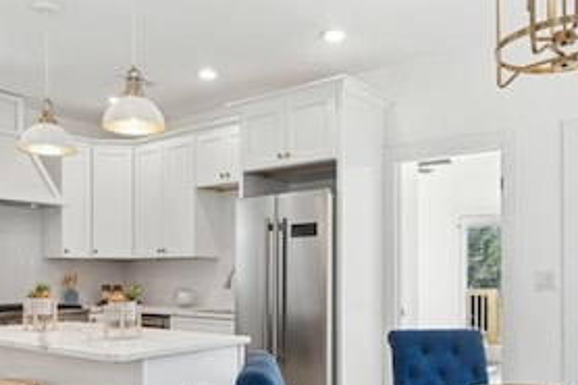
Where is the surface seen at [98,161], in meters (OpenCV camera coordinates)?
(-1.79, -0.26, 5.83)

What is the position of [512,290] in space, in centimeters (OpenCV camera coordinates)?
(144, 64, 384)

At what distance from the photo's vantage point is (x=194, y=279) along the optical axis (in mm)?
5832

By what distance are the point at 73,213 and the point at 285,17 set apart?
2915 millimetres

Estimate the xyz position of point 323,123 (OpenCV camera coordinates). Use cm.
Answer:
(24, -45, 425)

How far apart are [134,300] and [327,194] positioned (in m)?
1.51

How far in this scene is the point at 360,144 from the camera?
14.2 feet

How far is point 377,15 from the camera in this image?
379cm

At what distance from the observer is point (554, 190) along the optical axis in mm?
3777

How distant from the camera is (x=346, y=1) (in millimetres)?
3603

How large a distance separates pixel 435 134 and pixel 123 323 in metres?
2.50

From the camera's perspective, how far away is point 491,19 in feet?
12.6

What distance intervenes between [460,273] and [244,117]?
3.82 m

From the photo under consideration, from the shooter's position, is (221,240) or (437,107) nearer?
(437,107)

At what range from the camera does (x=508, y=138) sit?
3.98 meters

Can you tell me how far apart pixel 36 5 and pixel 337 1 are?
1.73 meters

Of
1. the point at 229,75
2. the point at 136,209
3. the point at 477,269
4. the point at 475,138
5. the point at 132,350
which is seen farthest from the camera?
the point at 477,269

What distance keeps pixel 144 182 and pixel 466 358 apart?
12.8 ft

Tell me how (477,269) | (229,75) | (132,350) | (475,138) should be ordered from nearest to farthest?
1. (132,350)
2. (475,138)
3. (229,75)
4. (477,269)

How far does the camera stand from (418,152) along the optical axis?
4362mm

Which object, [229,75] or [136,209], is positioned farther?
[136,209]

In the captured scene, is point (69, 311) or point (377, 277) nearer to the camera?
point (377, 277)

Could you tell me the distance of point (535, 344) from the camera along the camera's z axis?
3.69 metres
